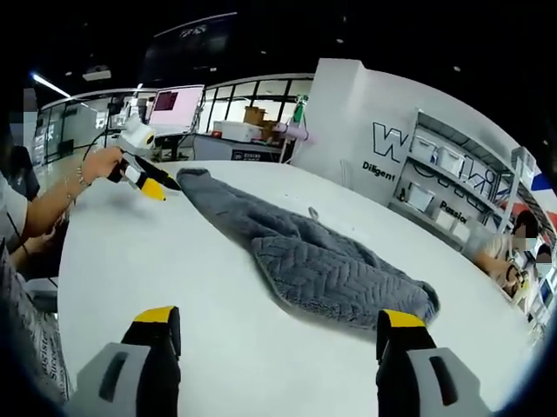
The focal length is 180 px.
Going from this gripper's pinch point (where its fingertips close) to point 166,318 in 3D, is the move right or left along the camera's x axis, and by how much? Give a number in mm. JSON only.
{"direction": "left", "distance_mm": 72}

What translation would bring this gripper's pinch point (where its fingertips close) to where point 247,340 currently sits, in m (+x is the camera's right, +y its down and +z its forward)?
(-0.042, 0.061, 0.024)

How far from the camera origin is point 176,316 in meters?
0.09

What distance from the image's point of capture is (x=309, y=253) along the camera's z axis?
0.24 m

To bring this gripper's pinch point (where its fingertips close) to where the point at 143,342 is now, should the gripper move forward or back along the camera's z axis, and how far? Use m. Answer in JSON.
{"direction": "back", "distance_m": 0.075}

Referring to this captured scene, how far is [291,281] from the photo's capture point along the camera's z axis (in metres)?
0.21

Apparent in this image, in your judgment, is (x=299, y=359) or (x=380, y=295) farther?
(x=380, y=295)

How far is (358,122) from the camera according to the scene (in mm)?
2380

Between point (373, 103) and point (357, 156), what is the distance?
97.7 centimetres

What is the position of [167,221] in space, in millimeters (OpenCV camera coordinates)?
(-207, -3, 297)

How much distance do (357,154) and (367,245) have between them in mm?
2578

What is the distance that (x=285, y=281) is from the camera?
210mm

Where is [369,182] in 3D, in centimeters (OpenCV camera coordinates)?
(136.6, -61.9, 247.6)

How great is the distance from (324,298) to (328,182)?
0.95 meters

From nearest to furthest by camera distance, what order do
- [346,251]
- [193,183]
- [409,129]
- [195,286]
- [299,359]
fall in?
[299,359], [195,286], [346,251], [193,183], [409,129]

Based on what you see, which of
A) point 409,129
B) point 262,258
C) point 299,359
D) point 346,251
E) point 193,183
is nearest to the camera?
point 299,359

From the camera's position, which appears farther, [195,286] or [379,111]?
[379,111]

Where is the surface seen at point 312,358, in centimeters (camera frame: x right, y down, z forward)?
(3.3, 13.7, 14.5)

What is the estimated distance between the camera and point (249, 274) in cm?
23.8

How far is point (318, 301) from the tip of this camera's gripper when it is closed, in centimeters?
7.9

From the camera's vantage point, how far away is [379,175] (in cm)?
235.8

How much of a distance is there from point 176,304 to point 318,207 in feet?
1.61

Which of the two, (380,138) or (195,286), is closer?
(195,286)

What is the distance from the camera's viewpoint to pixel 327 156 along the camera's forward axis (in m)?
2.80

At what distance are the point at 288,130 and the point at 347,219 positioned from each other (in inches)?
90.42

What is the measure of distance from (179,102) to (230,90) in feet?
18.23

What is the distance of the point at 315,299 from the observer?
194mm
